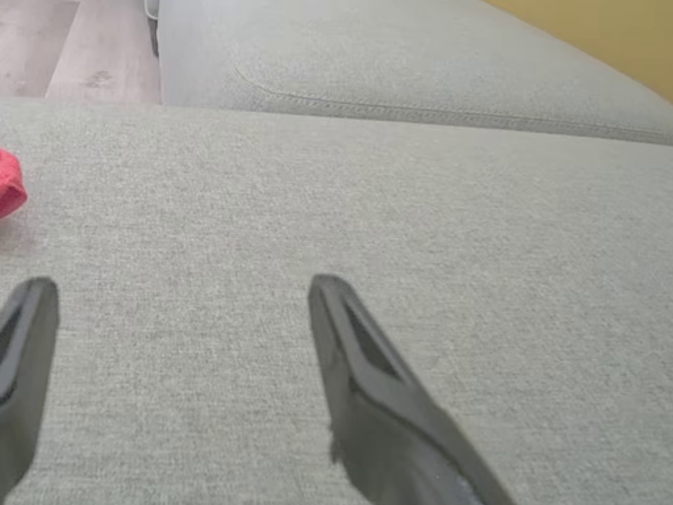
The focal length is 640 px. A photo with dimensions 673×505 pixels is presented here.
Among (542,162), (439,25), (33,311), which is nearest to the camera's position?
(33,311)

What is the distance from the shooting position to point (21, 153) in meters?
0.309

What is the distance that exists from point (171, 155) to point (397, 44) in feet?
1.590

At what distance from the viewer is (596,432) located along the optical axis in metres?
0.236

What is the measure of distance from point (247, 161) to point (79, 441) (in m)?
0.209

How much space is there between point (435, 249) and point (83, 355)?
16.8 centimetres

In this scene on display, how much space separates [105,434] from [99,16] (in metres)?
2.152

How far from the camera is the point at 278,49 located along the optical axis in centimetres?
70.6

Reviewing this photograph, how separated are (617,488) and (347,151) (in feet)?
0.764

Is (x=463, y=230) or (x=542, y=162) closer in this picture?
(x=463, y=230)

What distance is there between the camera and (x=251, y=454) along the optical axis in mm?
189

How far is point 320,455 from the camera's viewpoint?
196 millimetres

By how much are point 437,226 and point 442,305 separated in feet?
0.211

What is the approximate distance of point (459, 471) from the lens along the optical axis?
74mm

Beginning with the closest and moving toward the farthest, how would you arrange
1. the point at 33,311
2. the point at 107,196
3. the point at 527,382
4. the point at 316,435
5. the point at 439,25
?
the point at 33,311 < the point at 316,435 < the point at 527,382 < the point at 107,196 < the point at 439,25

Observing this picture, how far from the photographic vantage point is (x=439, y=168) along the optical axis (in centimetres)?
39.5

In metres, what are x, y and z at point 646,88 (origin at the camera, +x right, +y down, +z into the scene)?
(0.367, -0.199, 0.875)

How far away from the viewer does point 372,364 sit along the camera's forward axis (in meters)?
0.091

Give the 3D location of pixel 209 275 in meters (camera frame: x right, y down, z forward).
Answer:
(-0.050, 0.009, 0.252)

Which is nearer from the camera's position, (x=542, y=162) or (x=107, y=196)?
(x=107, y=196)

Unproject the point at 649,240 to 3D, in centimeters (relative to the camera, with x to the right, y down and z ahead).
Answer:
(15.4, -0.6, 36.6)

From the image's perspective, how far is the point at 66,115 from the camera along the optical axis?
0.372 meters
